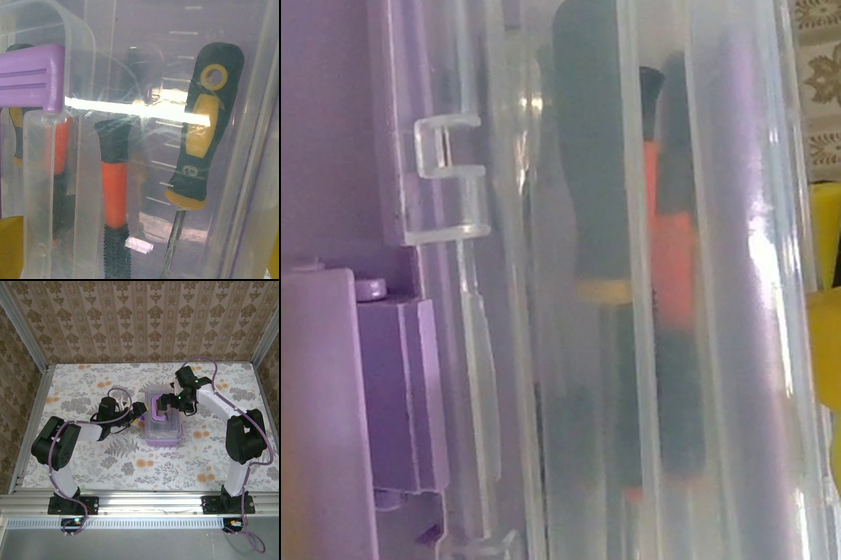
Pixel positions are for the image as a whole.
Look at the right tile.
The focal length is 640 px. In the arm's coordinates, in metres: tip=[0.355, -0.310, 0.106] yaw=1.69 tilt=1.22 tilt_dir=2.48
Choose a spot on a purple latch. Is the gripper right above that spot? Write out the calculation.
Purple latch: pixel (369, 401)
Where the gripper would land: (407, 433)
Error right in the picture ≈ 0.001 m
Error up in the picture ≈ 0.005 m
Picture right, in the arm's axes = (cos(yaw), sin(yaw)) = (cos(1.69), sin(1.69)) = (-0.119, 0.993)
Picture up, in the arm's axes = (-sin(yaw), cos(yaw)) = (-0.993, -0.119)
Move = error right · picture right + error up · picture up = 0.001 · (-0.119, 0.993) + 0.005 · (-0.993, -0.119) = (-0.005, 0.000) m
New position = tip + move = (0.355, -0.310) + (-0.005, 0.000) = (0.350, -0.310) m
Length of the move = √((-0.005)² + 0.000²) = 0.005 m
Lined up (within 0.02 m)? 0.005 < 0.02, so yes
